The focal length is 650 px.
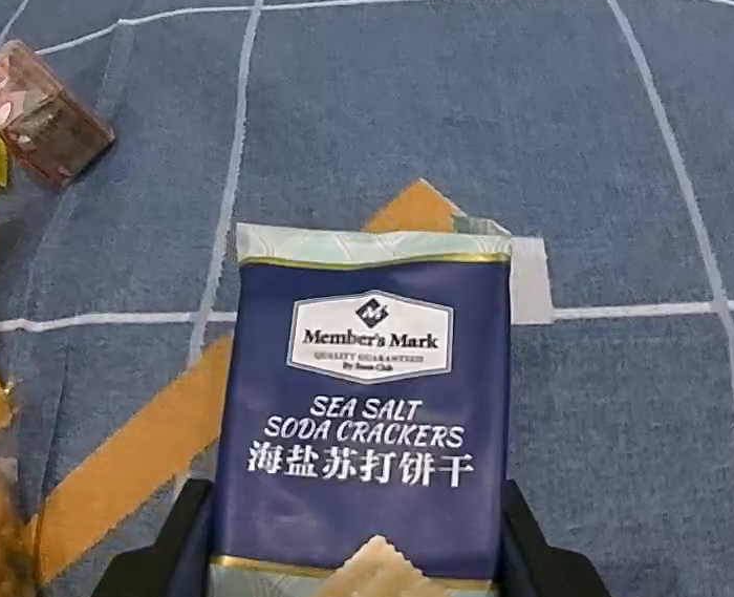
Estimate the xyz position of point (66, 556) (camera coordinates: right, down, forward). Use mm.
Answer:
(-69, 59, 128)

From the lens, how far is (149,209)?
6.86 inches

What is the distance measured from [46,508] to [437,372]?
3.86 inches

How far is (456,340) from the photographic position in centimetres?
11.4

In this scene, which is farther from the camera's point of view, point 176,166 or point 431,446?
point 176,166

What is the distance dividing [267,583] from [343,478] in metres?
0.022

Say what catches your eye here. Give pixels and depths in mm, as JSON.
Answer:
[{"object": "orange tape strip", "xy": [141, 448], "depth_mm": 139}]

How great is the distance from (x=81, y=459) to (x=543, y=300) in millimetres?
115

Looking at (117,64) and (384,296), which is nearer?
(384,296)

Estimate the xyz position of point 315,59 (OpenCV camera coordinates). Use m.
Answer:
(-0.016, -0.077, 0.197)

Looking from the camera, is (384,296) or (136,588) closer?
(136,588)

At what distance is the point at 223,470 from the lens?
0.354 ft

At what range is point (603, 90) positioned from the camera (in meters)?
0.177

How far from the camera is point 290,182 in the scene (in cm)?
17.2

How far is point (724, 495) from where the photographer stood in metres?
0.117

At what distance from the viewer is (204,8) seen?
22.1 centimetres

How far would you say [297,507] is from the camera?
0.340ft

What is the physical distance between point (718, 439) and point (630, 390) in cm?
2.3
